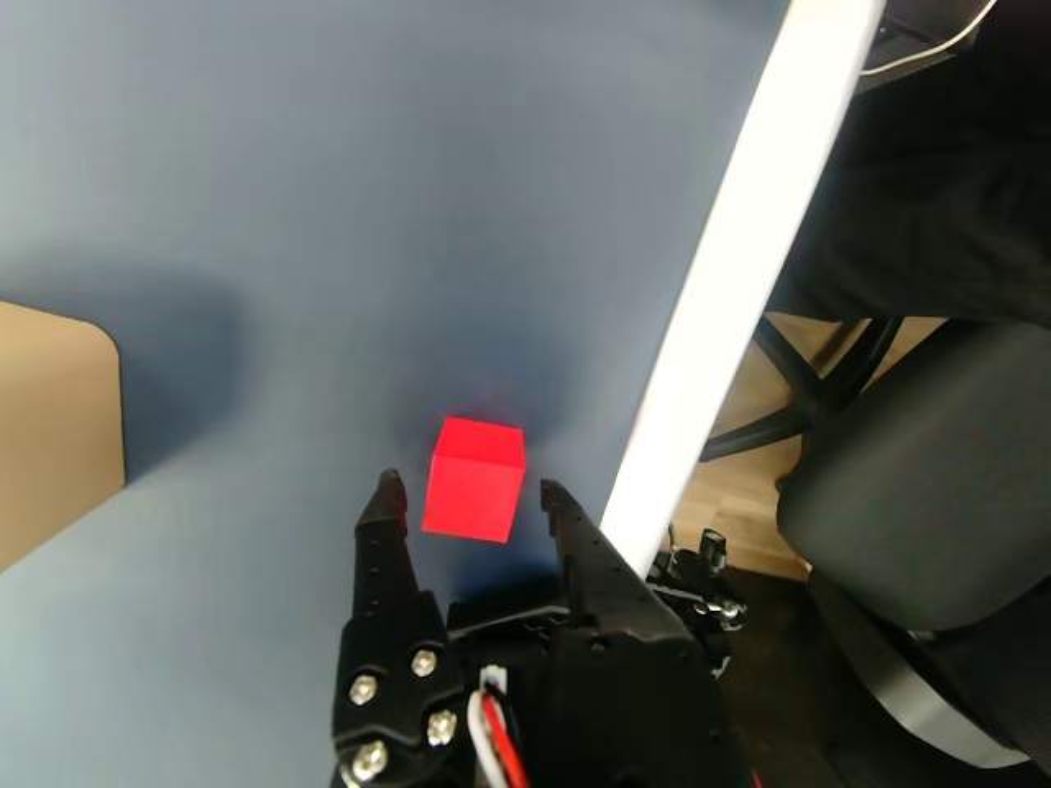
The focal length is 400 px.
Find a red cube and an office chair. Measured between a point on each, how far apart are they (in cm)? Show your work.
Red cube: at (473, 478), depth ≈ 14.0 cm
Office chair: at (918, 542), depth ≈ 38.9 cm
Difference across the image ≈ 42.4 cm
Depth difference = 38.9 - 14.0 = 24.9 cm
Distance = √(difference across the image² + depth difference²) = √(42.4² + 24.9²) = 49.2 cm
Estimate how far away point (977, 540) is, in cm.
38.7
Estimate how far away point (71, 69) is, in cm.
13.4
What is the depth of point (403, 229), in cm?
15.1
